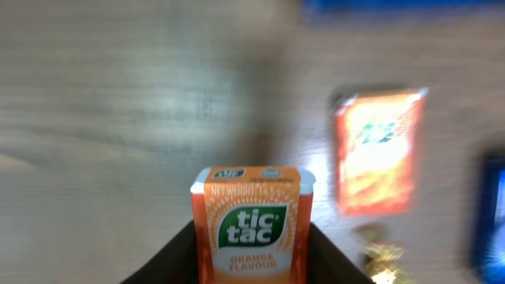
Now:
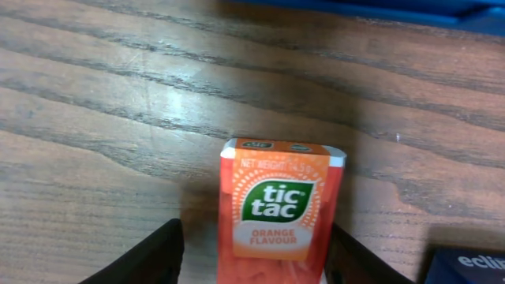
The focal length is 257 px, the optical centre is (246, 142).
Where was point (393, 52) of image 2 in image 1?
[437, 22]
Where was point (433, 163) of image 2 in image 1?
[477, 92]
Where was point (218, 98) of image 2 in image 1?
[325, 73]
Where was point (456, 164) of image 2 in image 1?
[494, 89]
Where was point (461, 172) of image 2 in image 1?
[499, 94]
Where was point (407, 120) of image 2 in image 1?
[454, 65]
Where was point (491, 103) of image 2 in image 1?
out of view
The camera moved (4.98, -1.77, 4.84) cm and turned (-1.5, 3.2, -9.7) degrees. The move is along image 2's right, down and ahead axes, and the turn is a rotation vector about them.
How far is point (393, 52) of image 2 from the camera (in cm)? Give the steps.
In image 1: (437, 22)
Lens distortion: small
Corrected for the turn = (437, 22) rotated by (1.5, -3.2, 9.7) degrees = (435, 51)
Parallax in x = 435 - 393 = 42 px
Pixels from centre = 435 - 246 = 189 px
Depth = (focal length × move right - pixels from centre × move ahead) / parallax = (257 × 4.98 - 189 × 4.84) / 42 = (1279.86 - 914.76) / 42 = 365.1 / 42 = 8.7 cm
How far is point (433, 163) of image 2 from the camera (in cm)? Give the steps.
In image 1: (477, 92)
Lens distortion: small
Corrected for the turn = (477, 92) rotated by (1.5, -3.2, 9.7) degrees = (458, 124)
Parallax in y = 124 - 163 = -39 px
Pixels from centre = 124 - 142 = -18 px
Depth = (focal length × move down - pixels from centre × move ahead) / parallax = (257 × (-1.77) - (-18) × 4.84) / (-39) = (-454.89 - (-87.12)) / (-39) = -367.77 / (-39) = 9.4 cm
